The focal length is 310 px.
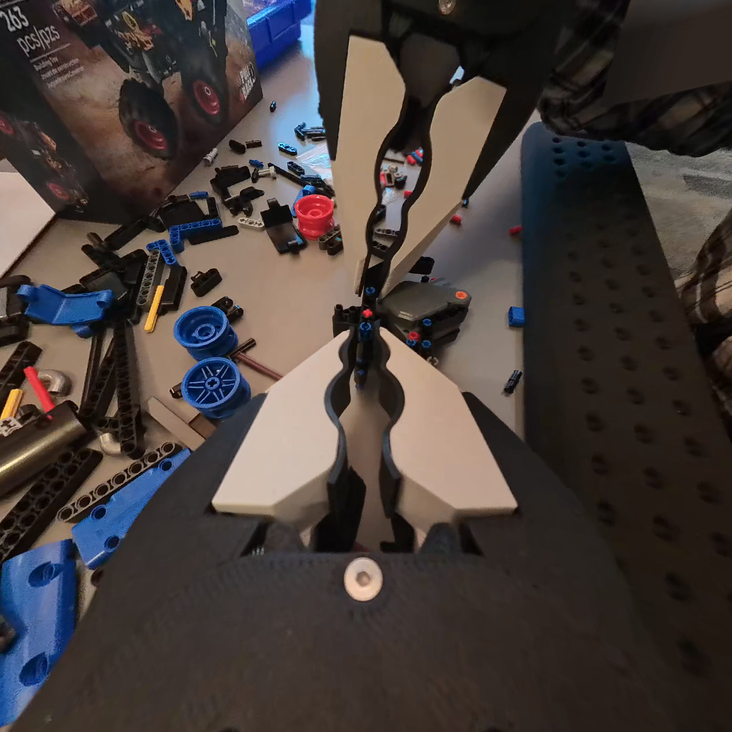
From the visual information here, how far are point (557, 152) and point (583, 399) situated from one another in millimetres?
272

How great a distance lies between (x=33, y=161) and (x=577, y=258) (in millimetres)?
394

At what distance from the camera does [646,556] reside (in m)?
0.130

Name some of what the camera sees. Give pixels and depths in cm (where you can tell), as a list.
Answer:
- dark blue studded baseplate [614, 356]: 17.9 cm
- plaid sleeve [633, 99]
- red wheel [315, 215]: 24.8 cm
- grey motor block [424, 301]: 17.7 cm

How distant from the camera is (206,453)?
7.5 centimetres

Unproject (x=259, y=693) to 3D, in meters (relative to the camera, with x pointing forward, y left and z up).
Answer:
(0.039, 0.013, -0.041)

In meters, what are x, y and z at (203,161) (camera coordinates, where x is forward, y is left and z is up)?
(0.308, 0.162, 0.205)

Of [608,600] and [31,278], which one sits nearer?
[608,600]

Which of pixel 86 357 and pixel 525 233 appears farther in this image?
pixel 525 233

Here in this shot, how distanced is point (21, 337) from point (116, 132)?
0.522 feet

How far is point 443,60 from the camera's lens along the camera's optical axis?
0.421 feet

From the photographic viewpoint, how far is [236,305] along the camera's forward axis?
217 millimetres

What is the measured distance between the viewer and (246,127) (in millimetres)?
344

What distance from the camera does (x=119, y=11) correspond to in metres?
0.208

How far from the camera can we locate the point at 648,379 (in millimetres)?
172

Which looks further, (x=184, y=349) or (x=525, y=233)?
(x=525, y=233)

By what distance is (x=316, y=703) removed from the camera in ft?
0.124

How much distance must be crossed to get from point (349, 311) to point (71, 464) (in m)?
0.160
